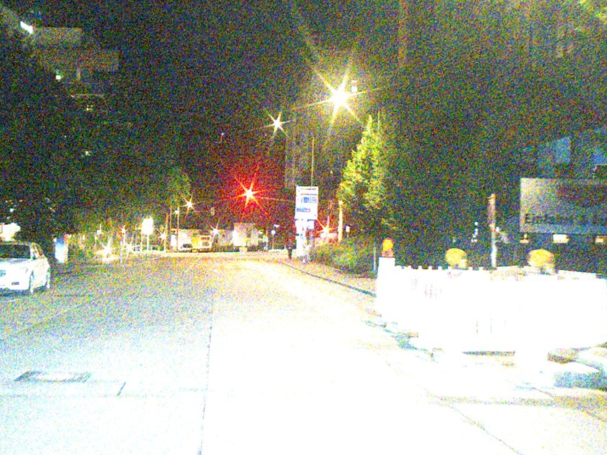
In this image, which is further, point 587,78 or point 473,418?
point 587,78

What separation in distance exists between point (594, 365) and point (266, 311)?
38.4 ft

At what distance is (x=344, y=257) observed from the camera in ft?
221

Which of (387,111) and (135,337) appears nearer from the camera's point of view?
(135,337)

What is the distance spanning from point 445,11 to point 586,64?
23.3m

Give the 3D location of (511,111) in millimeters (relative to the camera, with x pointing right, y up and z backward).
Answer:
(6996, 3715, -36069)

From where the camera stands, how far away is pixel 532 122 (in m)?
36.3

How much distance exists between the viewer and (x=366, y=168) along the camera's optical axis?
49856 millimetres

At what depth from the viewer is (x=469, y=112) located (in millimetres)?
35909

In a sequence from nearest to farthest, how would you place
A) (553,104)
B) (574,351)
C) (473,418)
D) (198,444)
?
(198,444) < (473,418) < (574,351) < (553,104)

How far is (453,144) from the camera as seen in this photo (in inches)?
1412

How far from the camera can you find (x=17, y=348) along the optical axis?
14699 mm

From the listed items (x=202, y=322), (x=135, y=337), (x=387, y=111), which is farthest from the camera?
(x=387, y=111)

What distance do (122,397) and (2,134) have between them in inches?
986

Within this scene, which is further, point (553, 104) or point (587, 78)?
point (553, 104)

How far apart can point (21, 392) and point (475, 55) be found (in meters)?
29.6

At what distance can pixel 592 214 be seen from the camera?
29011 millimetres

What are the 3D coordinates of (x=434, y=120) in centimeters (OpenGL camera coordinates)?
(453, 353, -3681)

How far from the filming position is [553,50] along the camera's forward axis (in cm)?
4134

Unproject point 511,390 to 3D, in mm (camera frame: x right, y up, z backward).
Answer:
(2315, -1739, -11901)

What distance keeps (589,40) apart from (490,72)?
64.6 feet

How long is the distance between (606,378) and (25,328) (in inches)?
388

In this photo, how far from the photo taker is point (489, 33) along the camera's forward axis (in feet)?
121
